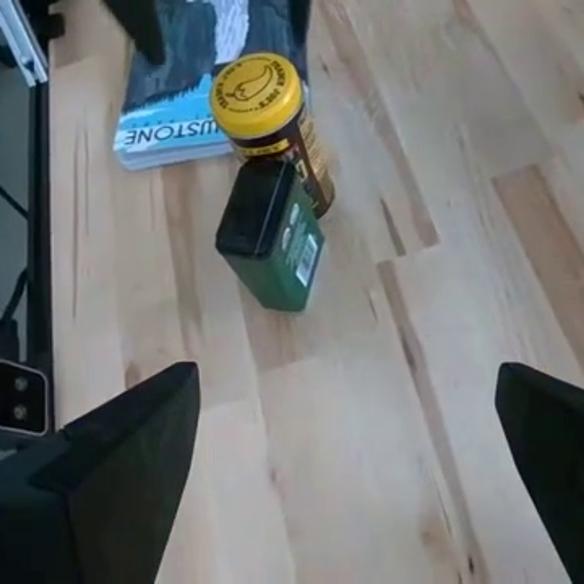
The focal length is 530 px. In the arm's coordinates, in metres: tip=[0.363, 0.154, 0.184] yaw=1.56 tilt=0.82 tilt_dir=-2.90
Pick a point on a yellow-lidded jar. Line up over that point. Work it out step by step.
Yellow-lidded jar: pixel (257, 103)
Spot straight below the gripper: (415, 476)
Error right in the picture ≈ -0.058 m
Error up in the picture ≈ 0.169 m
Picture right, in the arm's axes = (cos(yaw), sin(yaw)) = (cos(1.56), sin(1.56)) = (0.011, 1.000)
Picture up, in the arm's axes = (-sin(yaw), cos(yaw)) = (-1.000, 0.011)
Move = error right × picture right + error up × picture up = -0.058 × (0.011, 1.000) + 0.169 × (-1.000, 0.011) = (-0.170, -0.056) m
New position = tip + move = (0.363, 0.154) + (-0.170, -0.056) = (0.193, 0.098) m
Length of the move = √((-0.170)² + (-0.056)²) = 0.179 m
Lined up to begin with (within 0.02 m)? 0.179 ≥ 0.02, so no
